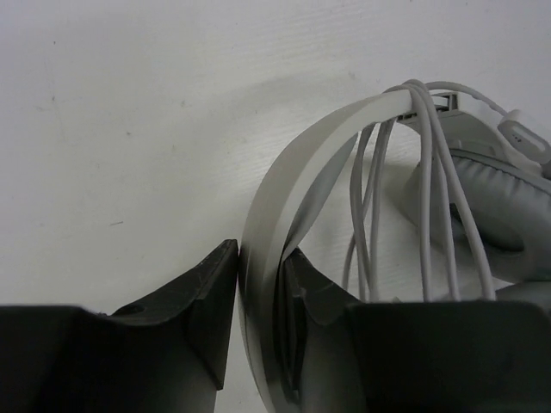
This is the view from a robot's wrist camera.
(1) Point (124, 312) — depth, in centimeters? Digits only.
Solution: 7.2
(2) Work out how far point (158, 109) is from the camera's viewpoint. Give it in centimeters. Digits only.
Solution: 24.3
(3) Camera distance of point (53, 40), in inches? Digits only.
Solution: 9.4
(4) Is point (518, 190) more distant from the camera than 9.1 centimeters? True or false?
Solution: true
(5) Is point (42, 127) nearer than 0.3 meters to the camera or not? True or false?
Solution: true
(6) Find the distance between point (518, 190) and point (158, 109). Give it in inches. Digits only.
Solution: 9.0
